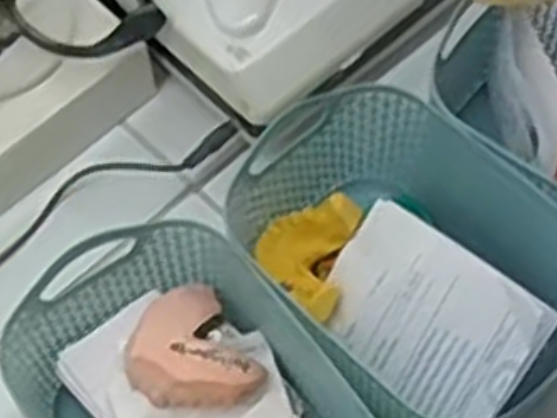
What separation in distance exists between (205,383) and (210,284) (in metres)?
0.057

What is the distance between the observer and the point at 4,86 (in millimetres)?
577

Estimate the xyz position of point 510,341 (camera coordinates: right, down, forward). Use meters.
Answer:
(0.104, 0.059, 0.503)

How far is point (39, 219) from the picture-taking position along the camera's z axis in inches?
23.62

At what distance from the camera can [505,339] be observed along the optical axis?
19.82 inches

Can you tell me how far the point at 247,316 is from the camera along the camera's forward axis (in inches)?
20.81

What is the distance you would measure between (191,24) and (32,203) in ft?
0.414

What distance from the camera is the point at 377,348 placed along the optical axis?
531 millimetres

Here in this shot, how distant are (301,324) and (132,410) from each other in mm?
90

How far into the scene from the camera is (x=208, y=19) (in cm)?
57.6

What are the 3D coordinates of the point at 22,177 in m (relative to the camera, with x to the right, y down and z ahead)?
(-0.134, -0.016, 0.592)

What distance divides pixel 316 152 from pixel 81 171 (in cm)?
12.5

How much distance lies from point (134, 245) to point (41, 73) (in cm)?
12.3

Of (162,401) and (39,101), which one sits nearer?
(162,401)

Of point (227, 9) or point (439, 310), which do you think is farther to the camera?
point (227, 9)

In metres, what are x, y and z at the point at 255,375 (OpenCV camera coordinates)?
(-0.010, 0.075, 0.504)

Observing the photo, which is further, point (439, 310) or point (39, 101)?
point (39, 101)

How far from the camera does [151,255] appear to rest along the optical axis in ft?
1.701

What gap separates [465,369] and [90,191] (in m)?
0.223

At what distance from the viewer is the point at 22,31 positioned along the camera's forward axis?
1.908 ft

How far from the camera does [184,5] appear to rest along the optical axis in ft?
1.896
